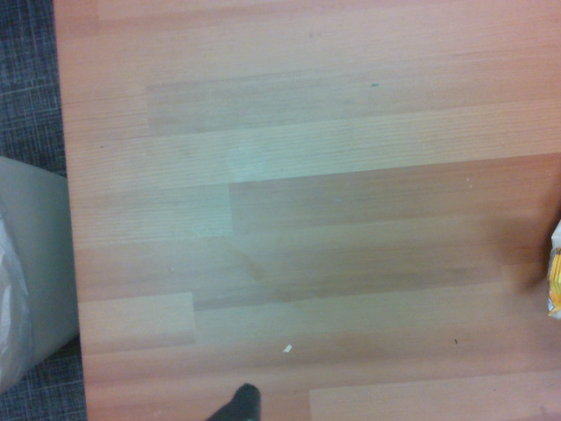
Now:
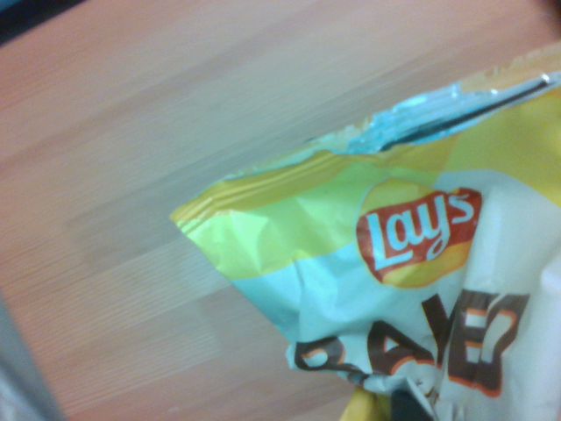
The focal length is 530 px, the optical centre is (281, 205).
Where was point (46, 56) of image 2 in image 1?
out of view
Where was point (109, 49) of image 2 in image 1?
out of view
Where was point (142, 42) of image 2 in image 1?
out of view
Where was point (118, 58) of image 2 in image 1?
out of view
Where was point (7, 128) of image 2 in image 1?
out of view
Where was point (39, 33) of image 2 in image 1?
out of view
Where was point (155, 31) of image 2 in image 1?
out of view
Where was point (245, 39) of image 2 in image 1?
out of view
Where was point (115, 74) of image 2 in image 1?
out of view
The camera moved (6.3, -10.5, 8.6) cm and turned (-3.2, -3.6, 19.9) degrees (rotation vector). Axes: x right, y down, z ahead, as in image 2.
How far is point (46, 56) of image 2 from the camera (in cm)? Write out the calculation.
Match in image 1: out of view, so can't triangulate
Estimated depth ≈ 31.7 cm
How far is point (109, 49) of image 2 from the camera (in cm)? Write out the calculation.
Match in image 1: out of view, so can't triangulate
Estimated depth ≈ 31.3 cm
